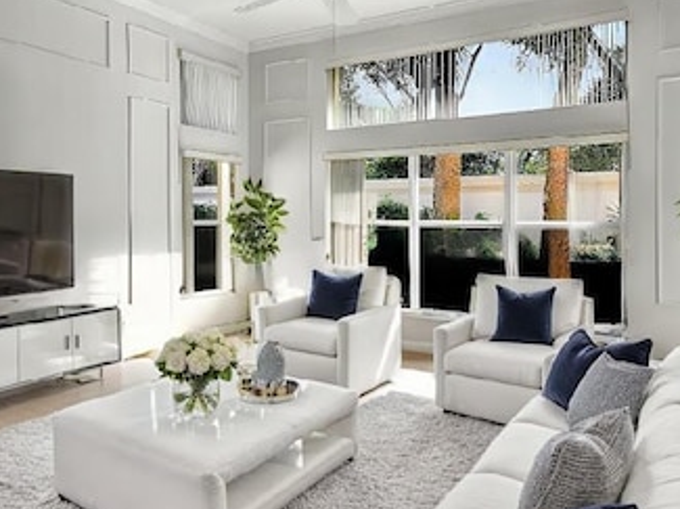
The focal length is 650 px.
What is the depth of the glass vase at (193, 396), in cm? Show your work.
Endpoints: (172, 398), (221, 398)
Physical span ≈ 19.7 cm
Span in pixels = 221 − 172 = 49 px
Distance from the camera = focal length × physical span ÷ span in pixels = 650 × 19.7 ÷ 49 = 261.3 cm
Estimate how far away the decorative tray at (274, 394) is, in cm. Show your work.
Endpoints: (237, 389), (301, 388)
Physical span ≈ 28.3 cm
Span in pixels = √((301 − 237)² + (389 − 388)²) = 64 px
Distance from the camera = focal length × physical span ÷ span in pixels = 650 × 28.3 ÷ 64 = 287.4 cm
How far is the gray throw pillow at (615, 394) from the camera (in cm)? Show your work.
Endpoints: (606, 352), (584, 421)
Physical span ≈ 25.7 cm
Span in pixels = √((606 − 584)² + (421 − 352)²) = 72 px
Distance from the camera = focal length × physical span ÷ span in pixels = 650 × 25.7 ÷ 72 = 232.0 cm
